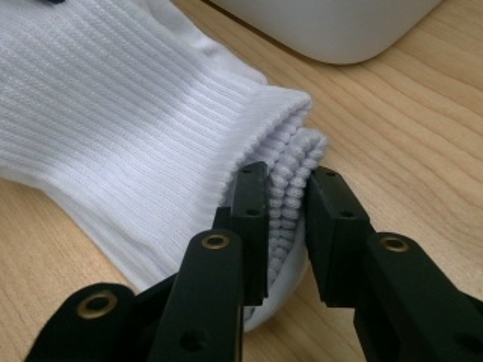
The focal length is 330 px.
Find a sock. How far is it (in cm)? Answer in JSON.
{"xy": [127, 128], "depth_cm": 11.4}
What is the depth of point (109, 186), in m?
0.109
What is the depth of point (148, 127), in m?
0.117
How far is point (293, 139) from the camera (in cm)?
10.6
